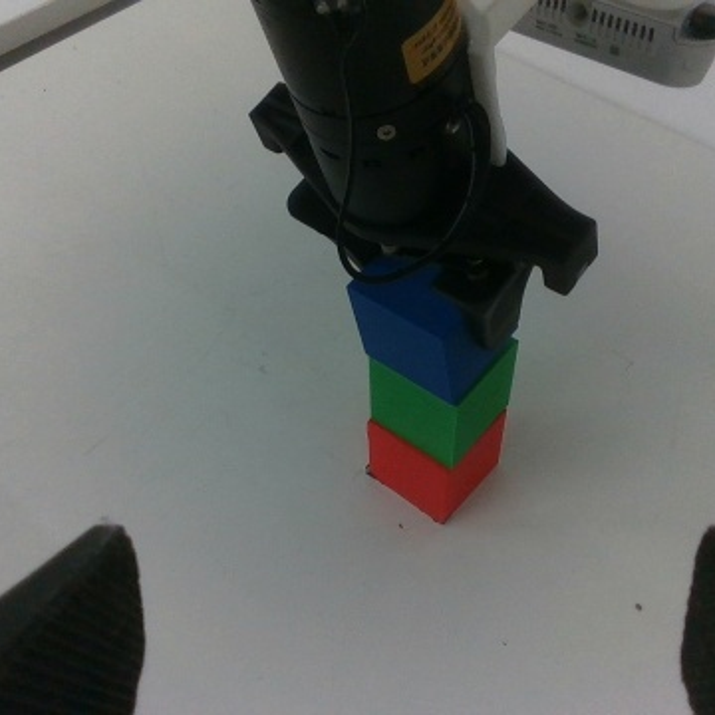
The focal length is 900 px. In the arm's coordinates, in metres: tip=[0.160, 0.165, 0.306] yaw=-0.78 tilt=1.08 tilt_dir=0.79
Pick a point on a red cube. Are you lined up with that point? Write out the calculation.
Red cube: at (429, 471)
Where the gripper would land, going straight down: below the image
Error right in the image ≈ 0.024 m
Error up in the image ≈ 0.194 m
Image right, in the arm's axes = (cos(yaw), sin(yaw)) = (cos(-0.78), sin(-0.78)) = (0.711, -0.703)
Image up, in the arm's axes = (-sin(yaw), cos(yaw)) = (0.703, 0.711)
Move = error right × image right + error up × image up = 0.024 × (0.711, -0.703) + 0.194 × (0.703, 0.711) = (0.153, 0.121) m
Target = tip + move = (0.160, 0.165) + (0.153, 0.121) = (0.313, 0.286) m
Length of the move = √(0.153² + 0.121²) = 0.195 m
Lined up (within 0.02 m)? 0.195 ≥ 0.02, so no
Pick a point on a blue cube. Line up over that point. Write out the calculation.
Blue cube: at (422, 330)
Where the gripper would land, going straight down: below the image
Error right in the image ≈ 0.015 m
Error up in the image ≈ 0.187 m
Image right, in the arm's axes = (cos(yaw), sin(yaw)) = (cos(-0.78), sin(-0.78)) = (0.711, -0.703)
Image up, in the arm's axes = (-sin(yaw), cos(yaw)) = (0.703, 0.711)
Move = error right × image right + error up × image up = 0.015 × (0.711, -0.703) + 0.187 × (0.703, 0.711) = (0.142, 0.122) m
Target = tip + move = (0.160, 0.165) + (0.142, 0.122) = (0.302, 0.287) m
Length of the move = √(0.142² + 0.122²) = 0.187 m
Lined up already (within 0.02 m)? 0.187 ≥ 0.02, so no
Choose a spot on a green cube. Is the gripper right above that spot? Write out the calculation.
Green cube: at (437, 408)
Where the gripper would land, going straight down: below the image
Error right in the image ≈ 0.024 m
Error up in the image ≈ 0.191 m
Image right, in the arm's axes = (cos(yaw), sin(yaw)) = (cos(-0.78), sin(-0.78)) = (0.711, -0.703)
Image up, in the arm's axes = (-sin(yaw), cos(yaw)) = (0.703, 0.711)
Move = error right × image right + error up × image up = 0.024 × (0.711, -0.703) + 0.191 × (0.703, 0.711) = (0.151, 0.119) m
Target = tip + move = (0.160, 0.165) + (0.151, 0.119) = (0.311, 0.284) m
Length of the move = √(0.151² + 0.119²) = 0.192 m
Lined up (within 0.02 m)? 0.192 ≥ 0.02, so no
